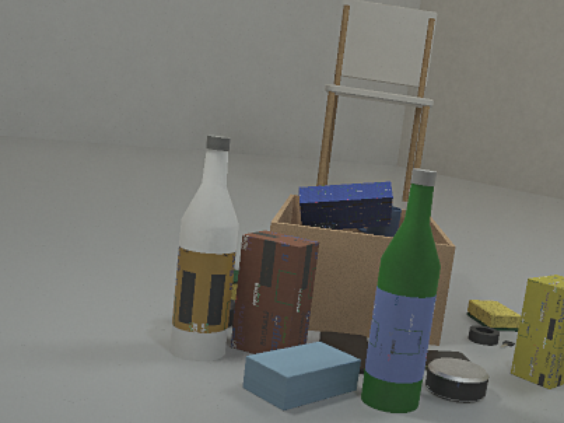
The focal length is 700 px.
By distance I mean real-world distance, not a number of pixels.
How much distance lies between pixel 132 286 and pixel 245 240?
37.8 cm

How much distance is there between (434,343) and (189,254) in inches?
17.51

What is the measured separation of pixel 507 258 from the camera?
203.8 cm

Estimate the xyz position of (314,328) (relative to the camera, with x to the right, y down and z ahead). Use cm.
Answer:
(5.2, 19.2, 115.1)

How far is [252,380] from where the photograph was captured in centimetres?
87.6

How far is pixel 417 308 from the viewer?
0.834 metres

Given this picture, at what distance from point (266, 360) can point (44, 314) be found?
40.5cm

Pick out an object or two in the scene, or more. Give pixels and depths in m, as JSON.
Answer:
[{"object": "sponge", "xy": [493, 315], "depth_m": 1.250}, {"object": "box", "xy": [273, 292], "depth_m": 0.994}, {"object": "can", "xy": [456, 380], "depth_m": 0.897}]

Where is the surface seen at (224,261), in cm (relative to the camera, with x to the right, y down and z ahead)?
(-7.6, 6.7, 96.0)

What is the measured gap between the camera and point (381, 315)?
851mm

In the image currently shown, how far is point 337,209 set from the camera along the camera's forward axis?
133.8 centimetres

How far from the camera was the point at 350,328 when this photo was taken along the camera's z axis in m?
1.146

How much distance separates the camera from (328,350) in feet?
3.055

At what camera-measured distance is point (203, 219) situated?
94.6 centimetres

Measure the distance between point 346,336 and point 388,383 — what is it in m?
0.263
